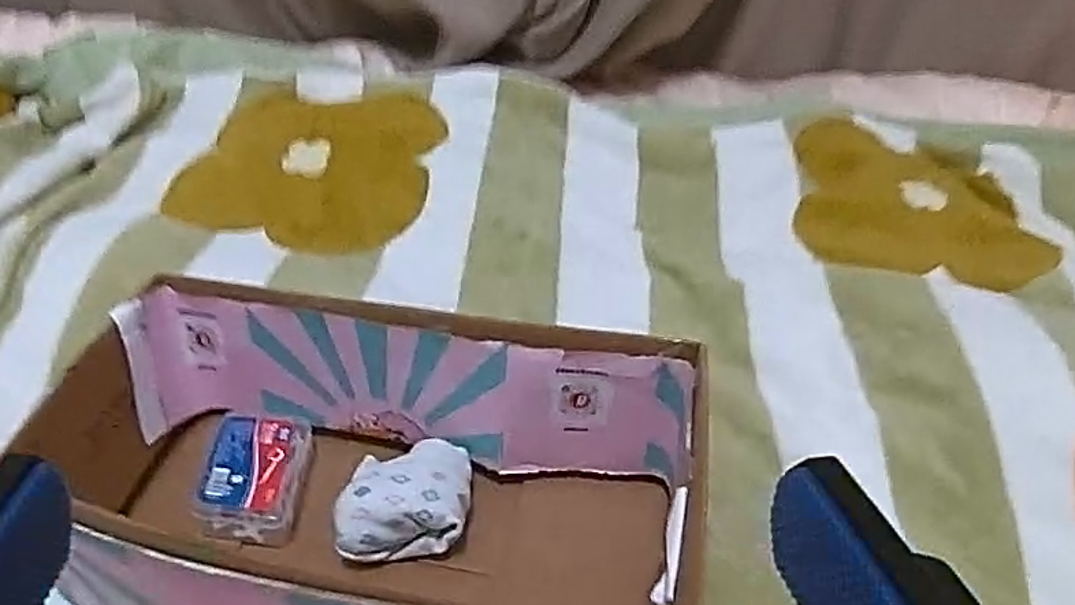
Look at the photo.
**Question:** Find a rolled patterned sock. Give the pixel, then the depth in centimetres.
**Answer:** 408,500, 39.5 centimetres

